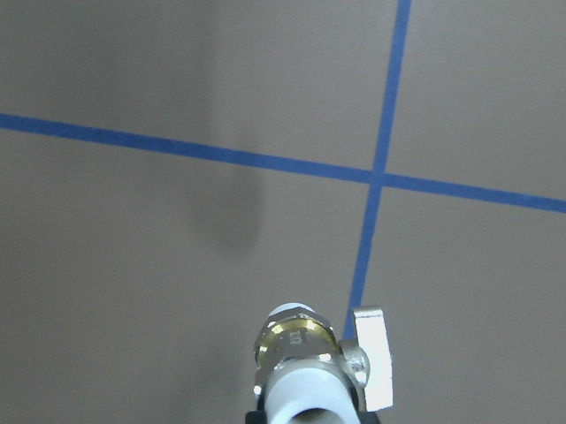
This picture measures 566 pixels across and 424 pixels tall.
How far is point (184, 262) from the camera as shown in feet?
0.990

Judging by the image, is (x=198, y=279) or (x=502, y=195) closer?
(x=198, y=279)

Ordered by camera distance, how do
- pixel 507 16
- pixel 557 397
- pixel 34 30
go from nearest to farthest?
pixel 34 30 → pixel 507 16 → pixel 557 397

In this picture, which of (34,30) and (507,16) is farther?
(507,16)

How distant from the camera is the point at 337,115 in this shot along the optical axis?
0.998ft

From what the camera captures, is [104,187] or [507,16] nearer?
[104,187]

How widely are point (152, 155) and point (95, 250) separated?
80mm

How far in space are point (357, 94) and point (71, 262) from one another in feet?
0.790

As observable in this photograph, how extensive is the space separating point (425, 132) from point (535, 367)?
0.219m

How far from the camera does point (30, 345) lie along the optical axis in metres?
0.295

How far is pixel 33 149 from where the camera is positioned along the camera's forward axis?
28.3cm

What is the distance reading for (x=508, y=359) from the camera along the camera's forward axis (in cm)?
33.8

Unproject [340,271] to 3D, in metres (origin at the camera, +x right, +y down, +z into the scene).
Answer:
(0.044, 0.044, 0.315)

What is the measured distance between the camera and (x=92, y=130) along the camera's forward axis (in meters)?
0.286

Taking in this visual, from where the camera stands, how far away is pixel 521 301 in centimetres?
33.5

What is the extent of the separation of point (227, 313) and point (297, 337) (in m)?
0.144

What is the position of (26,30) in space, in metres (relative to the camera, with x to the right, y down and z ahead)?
(-0.173, -0.124, 0.275)

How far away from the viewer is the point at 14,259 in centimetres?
28.8

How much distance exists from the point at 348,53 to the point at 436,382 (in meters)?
0.269

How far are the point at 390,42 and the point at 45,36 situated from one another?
0.794 feet

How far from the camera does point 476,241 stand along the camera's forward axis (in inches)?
12.83

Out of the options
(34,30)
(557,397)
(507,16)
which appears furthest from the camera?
(557,397)

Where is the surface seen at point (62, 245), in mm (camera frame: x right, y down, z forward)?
(-156, 22, 291)
